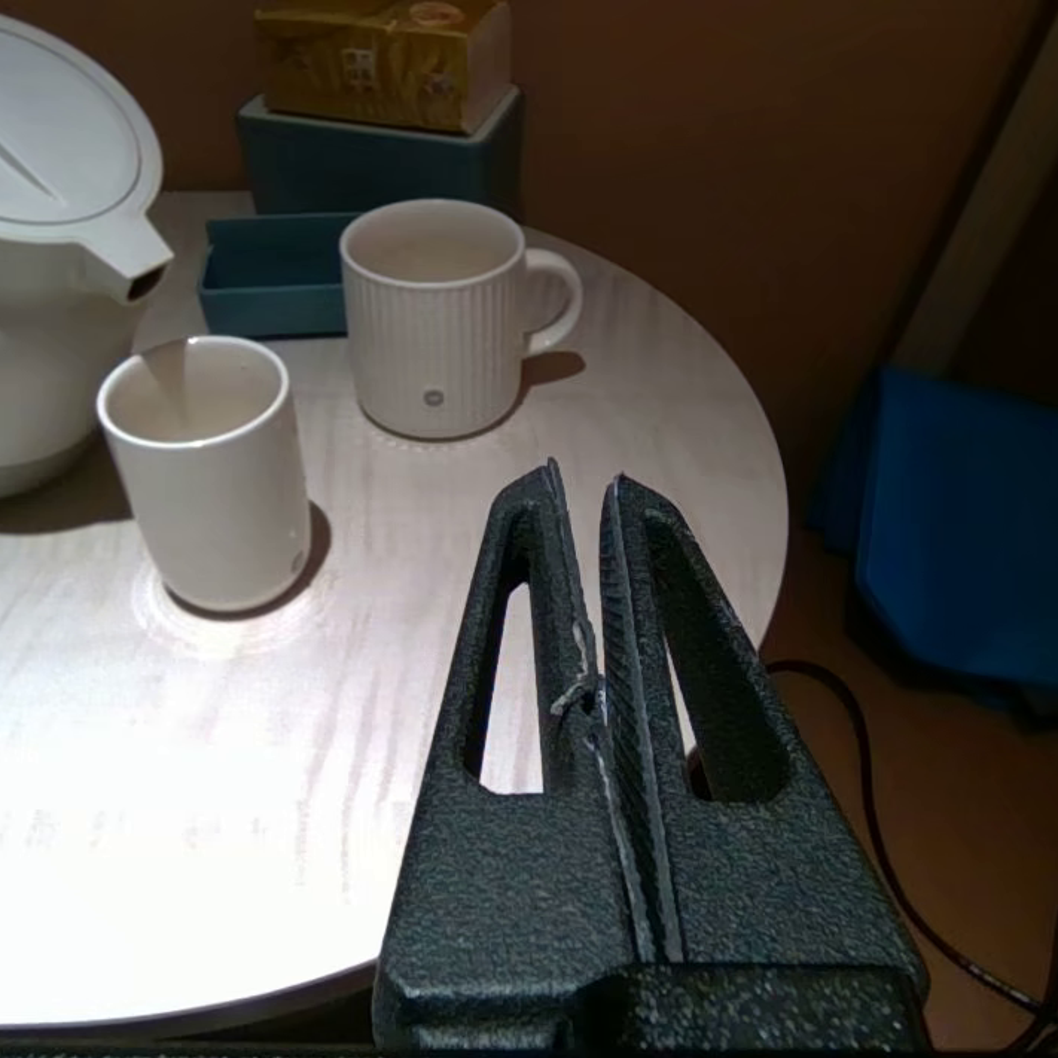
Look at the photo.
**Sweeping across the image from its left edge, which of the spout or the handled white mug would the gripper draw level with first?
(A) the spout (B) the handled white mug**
A

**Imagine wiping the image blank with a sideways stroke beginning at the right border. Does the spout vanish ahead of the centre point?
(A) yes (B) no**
B

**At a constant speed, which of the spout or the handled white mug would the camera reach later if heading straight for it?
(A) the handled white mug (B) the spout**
A

